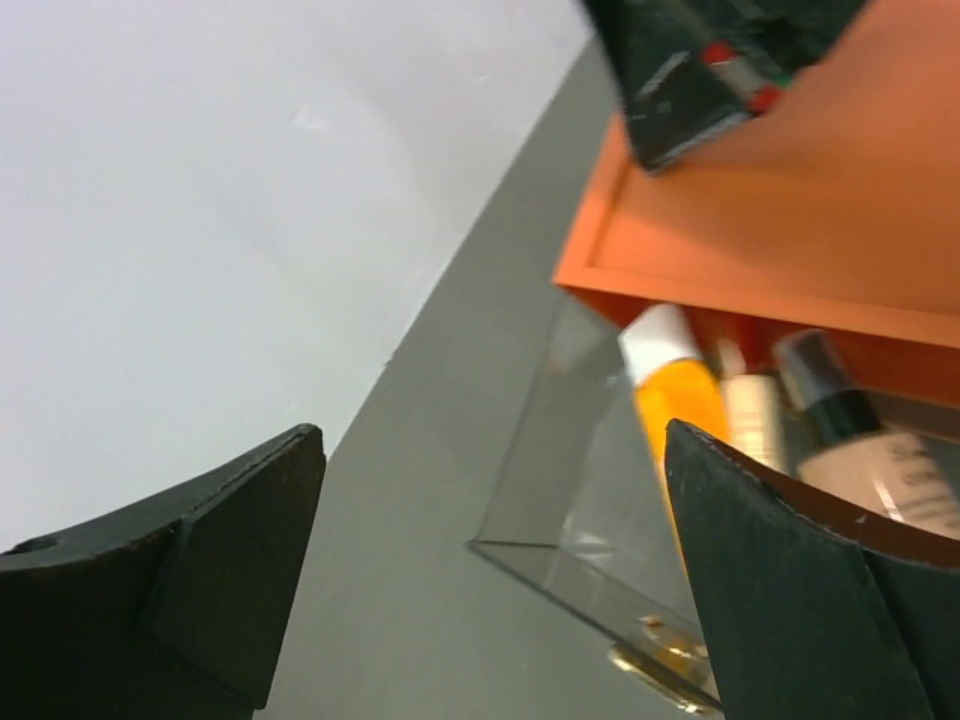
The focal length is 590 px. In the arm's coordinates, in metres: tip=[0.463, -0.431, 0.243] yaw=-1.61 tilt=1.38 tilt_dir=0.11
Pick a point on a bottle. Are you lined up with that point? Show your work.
Bottle: at (881, 468)
Going straight down, the gripper lands at: (759, 541)
Gap right in the picture ≈ 0.071 m
Gap up in the picture ≈ 0.001 m
Picture right, in the arm's axes = (cos(yaw), sin(yaw)) = (cos(-1.61), sin(-1.61)) = (-0.039, -0.999)
Picture up, in the arm's axes = (-sin(yaw), cos(yaw)) = (0.999, -0.039)
Move = gap right × picture right + gap up × picture up = 0.071 × (-0.039, -0.999) + 0.001 × (0.999, -0.039) = (-0.002, -0.071) m
New position = tip + move = (0.463, -0.431) + (-0.002, -0.071) = (0.461, -0.502) m
Length of the move = √((-0.002)² + (-0.071)²) = 0.071 m
Lined up (within 0.02 m)? 0.071 ≥ 0.02, so no
